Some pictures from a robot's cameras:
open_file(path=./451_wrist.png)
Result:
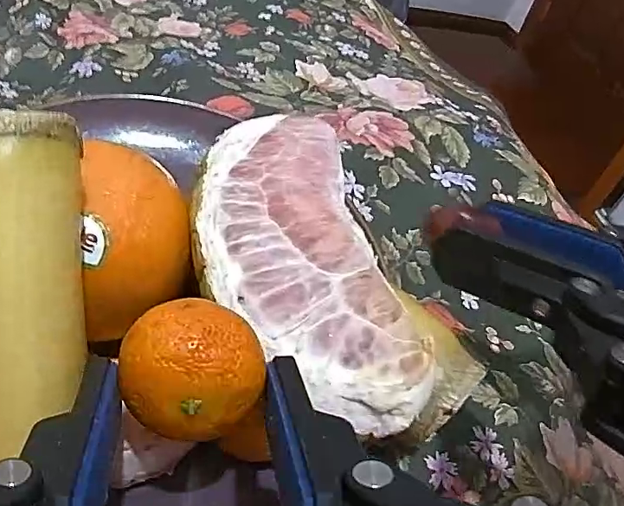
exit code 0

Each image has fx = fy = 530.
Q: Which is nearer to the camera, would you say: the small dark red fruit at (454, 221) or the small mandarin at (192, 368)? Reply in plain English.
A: Between the small dark red fruit at (454, 221) and the small mandarin at (192, 368), the one that comes first in depth is the small mandarin.
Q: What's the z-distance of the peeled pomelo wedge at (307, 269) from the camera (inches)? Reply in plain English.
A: Seen from the camera, the peeled pomelo wedge at (307, 269) lies at a depth of 5.7 in.
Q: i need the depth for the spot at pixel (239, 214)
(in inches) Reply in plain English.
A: The spot at pixel (239, 214) sits 5.9 in from the camera.
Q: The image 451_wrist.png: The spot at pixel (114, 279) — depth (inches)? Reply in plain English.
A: The camera is separated from the spot at pixel (114, 279) by 5.3 in.
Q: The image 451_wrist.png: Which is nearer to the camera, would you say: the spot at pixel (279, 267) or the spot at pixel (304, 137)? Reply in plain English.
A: The spot at pixel (279, 267) and the spot at pixel (304, 137) differ in depth, and the closer of them is the spot at pixel (279, 267).
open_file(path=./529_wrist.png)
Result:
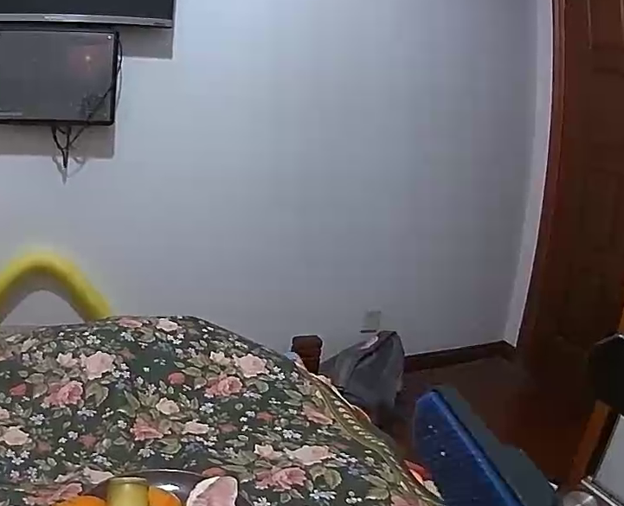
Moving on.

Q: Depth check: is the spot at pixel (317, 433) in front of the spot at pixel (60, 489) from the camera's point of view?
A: no
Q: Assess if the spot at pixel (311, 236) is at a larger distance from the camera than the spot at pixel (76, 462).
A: yes
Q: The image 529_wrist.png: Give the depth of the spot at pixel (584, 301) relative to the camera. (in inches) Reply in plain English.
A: The distance from the camera to the spot at pixel (584, 301) comes out to 82.3 in.
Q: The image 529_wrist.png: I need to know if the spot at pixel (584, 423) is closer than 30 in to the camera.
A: no
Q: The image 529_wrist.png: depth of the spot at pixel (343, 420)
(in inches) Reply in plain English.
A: The distance from the camera to the spot at pixel (343, 420) comes out to 31.7 in.
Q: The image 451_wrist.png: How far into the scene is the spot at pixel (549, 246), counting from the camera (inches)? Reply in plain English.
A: The spot at pixel (549, 246) has a depth from the camera of 5.9 in.
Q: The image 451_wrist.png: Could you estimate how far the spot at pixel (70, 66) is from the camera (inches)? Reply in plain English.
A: The distance from the camera to the spot at pixel (70, 66) is 12.5 in.
